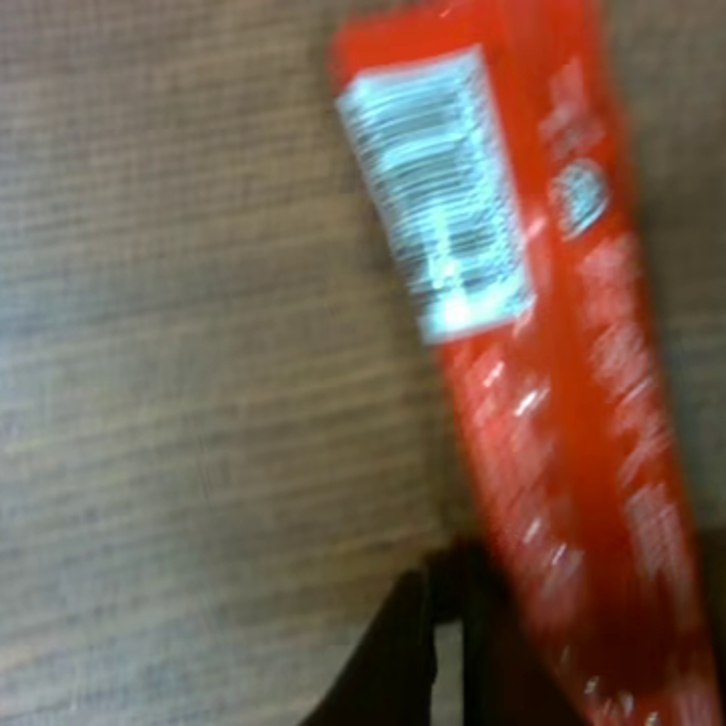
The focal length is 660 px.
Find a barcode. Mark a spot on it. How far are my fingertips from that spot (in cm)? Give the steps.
Where the fingertips would meet: pixel (445, 601), depth ≈ 9.5 cm
Barcode: pixel (420, 117), depth ≈ 8.0 cm
Ahead = object depth - fingertip depth = 8.0 - 9.5 = -1.5 cm
Right of the fingertips ≈ -0.3 cm
Down from the fingertips ≈ -6.5 cm
Distance = sqrt(ahead^2 + right^2 + down^2) = sqrt((-1.5)^2 + (-0.3)^2 + (-6.5)^2) = 6.7 cm
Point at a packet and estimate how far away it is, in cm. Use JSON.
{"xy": [474, 101], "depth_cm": 8.1}
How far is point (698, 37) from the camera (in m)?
0.090
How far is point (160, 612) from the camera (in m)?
0.093
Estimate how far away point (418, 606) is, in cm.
8.0
